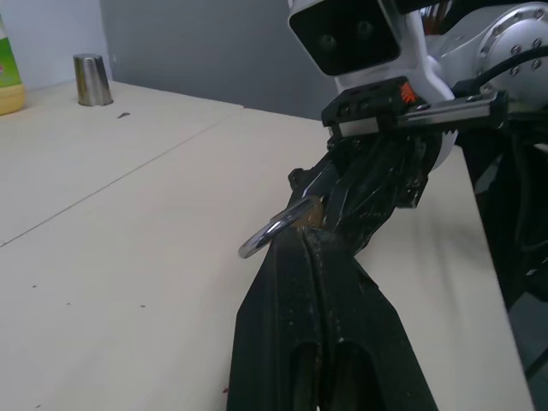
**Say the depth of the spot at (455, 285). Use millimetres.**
261

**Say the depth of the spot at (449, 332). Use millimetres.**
223

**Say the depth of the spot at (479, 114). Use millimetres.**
135

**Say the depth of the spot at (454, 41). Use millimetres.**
212

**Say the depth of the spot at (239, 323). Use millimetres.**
67

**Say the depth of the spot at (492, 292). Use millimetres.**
259

